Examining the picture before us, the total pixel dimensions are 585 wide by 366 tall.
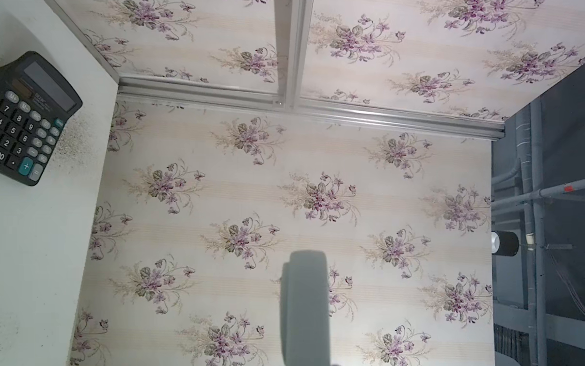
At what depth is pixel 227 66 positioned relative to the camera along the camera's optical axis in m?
0.728

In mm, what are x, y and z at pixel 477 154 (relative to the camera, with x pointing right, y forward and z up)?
(496, 855, 70)

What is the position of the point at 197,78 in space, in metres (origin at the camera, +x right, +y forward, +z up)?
(-0.220, 0.781, 0.227)

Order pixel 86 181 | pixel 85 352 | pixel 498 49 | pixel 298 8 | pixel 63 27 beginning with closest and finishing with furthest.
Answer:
pixel 298 8
pixel 63 27
pixel 498 49
pixel 86 181
pixel 85 352

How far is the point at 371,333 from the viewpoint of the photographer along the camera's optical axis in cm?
76.1

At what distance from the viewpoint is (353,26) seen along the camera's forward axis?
58.3 centimetres

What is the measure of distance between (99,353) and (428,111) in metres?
0.924

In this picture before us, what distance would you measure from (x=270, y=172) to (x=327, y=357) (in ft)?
2.433

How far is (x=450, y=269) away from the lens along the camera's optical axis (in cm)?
80.1

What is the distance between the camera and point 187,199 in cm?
78.8

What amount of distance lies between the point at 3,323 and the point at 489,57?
2.949 feet

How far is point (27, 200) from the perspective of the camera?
498mm

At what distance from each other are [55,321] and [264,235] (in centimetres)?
41.5

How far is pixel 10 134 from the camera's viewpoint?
1.435 feet

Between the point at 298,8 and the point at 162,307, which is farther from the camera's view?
the point at 162,307

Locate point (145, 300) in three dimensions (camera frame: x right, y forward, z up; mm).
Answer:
(-329, 741, -247)

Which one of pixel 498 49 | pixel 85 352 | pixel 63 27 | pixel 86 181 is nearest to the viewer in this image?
pixel 63 27

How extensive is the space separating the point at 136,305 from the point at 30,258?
0.275 m

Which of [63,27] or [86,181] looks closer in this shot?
[63,27]

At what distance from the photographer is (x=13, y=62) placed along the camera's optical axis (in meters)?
0.430

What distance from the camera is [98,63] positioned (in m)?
0.659

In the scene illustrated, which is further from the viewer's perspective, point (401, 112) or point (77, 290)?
point (401, 112)

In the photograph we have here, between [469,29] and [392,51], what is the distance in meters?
0.135
